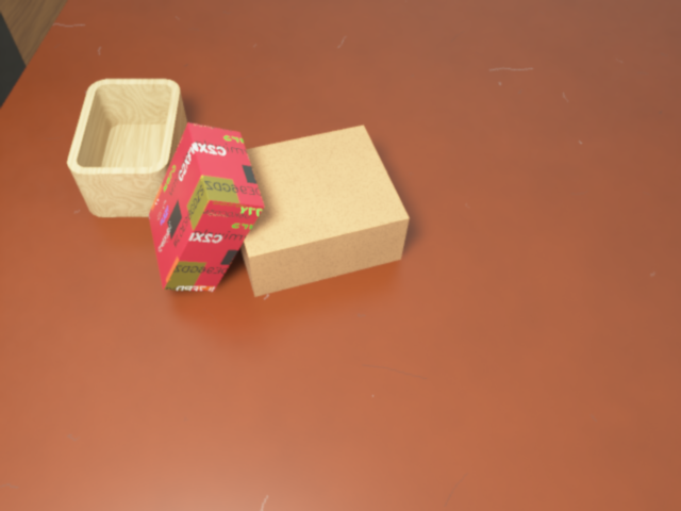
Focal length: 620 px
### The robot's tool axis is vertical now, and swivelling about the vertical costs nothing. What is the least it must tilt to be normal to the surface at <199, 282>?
about 90 degrees

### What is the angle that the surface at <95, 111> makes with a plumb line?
about 2 degrees

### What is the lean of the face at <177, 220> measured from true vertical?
about 28 degrees

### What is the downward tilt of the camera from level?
about 55 degrees

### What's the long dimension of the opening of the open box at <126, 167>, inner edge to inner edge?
about 81 millimetres

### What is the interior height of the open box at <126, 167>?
about 39 millimetres

